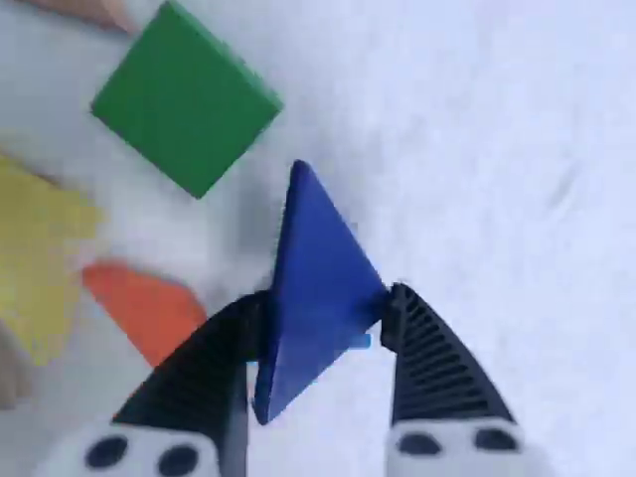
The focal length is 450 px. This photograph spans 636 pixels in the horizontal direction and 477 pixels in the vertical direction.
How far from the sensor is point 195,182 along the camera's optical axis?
0.122 m

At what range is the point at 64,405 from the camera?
17.5 centimetres

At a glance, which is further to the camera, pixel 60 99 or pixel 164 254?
pixel 164 254

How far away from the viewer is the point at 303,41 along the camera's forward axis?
11.3 centimetres

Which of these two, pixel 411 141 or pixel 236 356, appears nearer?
pixel 236 356

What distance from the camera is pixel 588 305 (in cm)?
14.6

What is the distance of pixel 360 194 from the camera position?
13.1cm

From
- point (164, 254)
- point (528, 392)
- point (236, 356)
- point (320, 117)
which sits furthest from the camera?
point (528, 392)

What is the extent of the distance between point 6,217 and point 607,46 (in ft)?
0.571

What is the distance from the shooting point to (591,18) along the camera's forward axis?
10.8 cm

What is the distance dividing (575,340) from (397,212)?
78 millimetres

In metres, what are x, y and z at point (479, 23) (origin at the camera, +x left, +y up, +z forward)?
(-0.037, 0.053, 0.110)

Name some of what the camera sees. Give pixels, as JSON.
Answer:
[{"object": "dark blue triangle", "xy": [313, 288]}]

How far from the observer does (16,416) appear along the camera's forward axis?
0.179 meters

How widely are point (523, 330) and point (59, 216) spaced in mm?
153

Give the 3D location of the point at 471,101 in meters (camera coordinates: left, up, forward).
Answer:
(-0.038, 0.036, 0.119)

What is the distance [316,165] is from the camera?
0.128 meters

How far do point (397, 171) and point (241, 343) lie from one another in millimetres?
64
